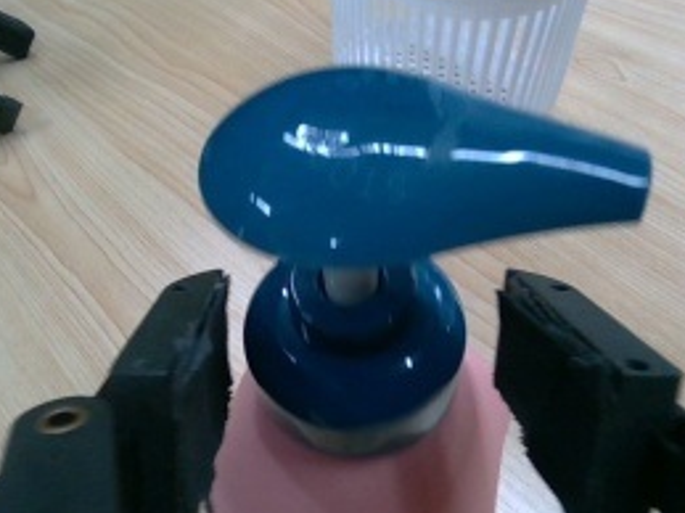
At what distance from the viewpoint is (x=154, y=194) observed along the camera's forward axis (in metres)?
0.301

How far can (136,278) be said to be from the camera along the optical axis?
0.266 m

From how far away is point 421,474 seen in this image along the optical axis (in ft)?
0.351

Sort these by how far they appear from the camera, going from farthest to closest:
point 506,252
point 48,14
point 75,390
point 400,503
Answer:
point 48,14, point 506,252, point 75,390, point 400,503

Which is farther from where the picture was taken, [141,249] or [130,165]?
[130,165]

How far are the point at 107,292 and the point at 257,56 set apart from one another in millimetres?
190

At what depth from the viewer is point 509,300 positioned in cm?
9.6

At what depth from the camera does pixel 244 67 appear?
0.367m

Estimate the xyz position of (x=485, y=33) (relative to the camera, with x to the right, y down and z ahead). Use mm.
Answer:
(57, -89, 237)

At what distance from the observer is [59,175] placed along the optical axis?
31.6cm

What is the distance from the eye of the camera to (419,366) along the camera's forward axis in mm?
75

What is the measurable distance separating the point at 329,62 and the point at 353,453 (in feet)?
1.011

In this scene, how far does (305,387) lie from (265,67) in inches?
12.18

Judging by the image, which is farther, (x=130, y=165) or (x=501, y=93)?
(x=130, y=165)

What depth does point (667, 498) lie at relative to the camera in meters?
0.071

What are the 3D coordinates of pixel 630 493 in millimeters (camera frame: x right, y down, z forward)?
(37, 31, 74)

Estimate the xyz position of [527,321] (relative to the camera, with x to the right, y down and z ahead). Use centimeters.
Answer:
(2.8, 1.0, 9.0)

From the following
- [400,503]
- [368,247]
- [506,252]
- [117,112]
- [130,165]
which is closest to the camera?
[368,247]

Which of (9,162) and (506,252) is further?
(9,162)

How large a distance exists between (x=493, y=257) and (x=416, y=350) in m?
0.194

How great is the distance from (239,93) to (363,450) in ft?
0.954

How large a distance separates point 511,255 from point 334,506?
17.9 cm

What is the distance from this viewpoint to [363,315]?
7.9cm
